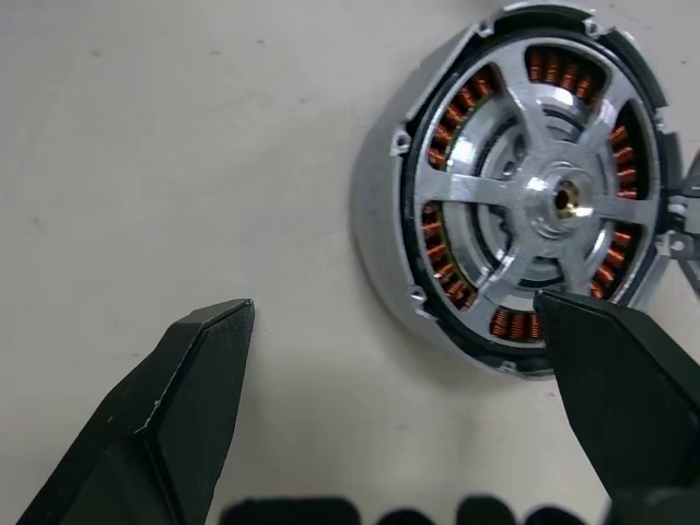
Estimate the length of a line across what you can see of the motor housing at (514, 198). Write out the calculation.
Physical span ≈ 9.1 cm
Edges: (369, 280), (659, 118)
Apparent span = √((659 - 369)² + (280 - 118)²) = 332 px
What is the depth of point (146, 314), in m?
0.106
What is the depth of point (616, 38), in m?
0.109
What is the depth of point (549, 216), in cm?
10.9
